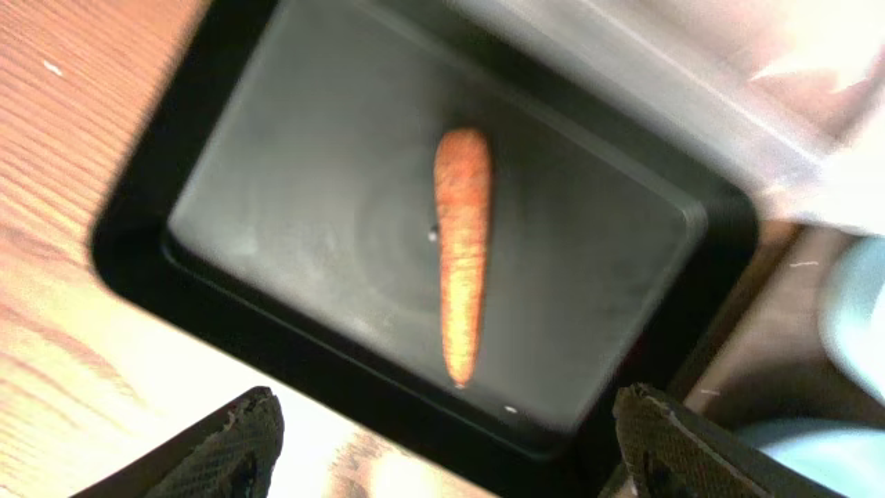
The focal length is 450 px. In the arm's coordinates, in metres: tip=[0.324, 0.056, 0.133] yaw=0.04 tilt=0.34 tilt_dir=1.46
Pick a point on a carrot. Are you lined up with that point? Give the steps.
Carrot: at (462, 168)
Spot straight below the gripper: (429, 280)
Error right in the picture ≈ 0.015 m
Error up in the picture ≈ 0.057 m
Picture right, in the arm's axes = (cos(yaw), sin(yaw)) = (cos(0.04), sin(0.04)) = (0.999, 0.040)
Picture up, in the arm's axes = (-sin(yaw), cos(yaw)) = (-0.040, 0.999)
Move = error right × picture right + error up × picture up = 0.015 × (0.999, 0.040) + 0.057 × (-0.040, 0.999) = (0.013, 0.058) m
New position = tip + move = (0.324, 0.056) + (0.013, 0.058) = (0.337, 0.114) m
Length of the move = √(0.013² + 0.058²) = 0.059 m
Lined up (within 0.02 m)? 0.059 ≥ 0.02, so no
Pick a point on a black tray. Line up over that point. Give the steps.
Black tray: at (263, 241)
Spot straight below the gripper: (429, 280)
Error right in the picture ≈ -0.087 m
Error up in the picture ≈ 0.021 m
Picture right, in the arm's axes = (cos(yaw), sin(yaw)) = (cos(0.04), sin(0.04)) = (0.999, 0.040)
Picture up, in the arm's axes = (-sin(yaw), cos(yaw)) = (-0.040, 0.999)
Move = error right × picture right + error up × picture up = -0.087 × (0.999, 0.040) + 0.021 × (-0.040, 0.999) = (-0.088, 0.017) m
New position = tip + move = (0.324, 0.056) + (-0.088, 0.017) = (0.236, 0.073) m
Length of the move = √((-0.088)² + 0.017²) = 0.090 m
Lined up before moving (within 0.02 m)? 0.090 ≥ 0.02, so no
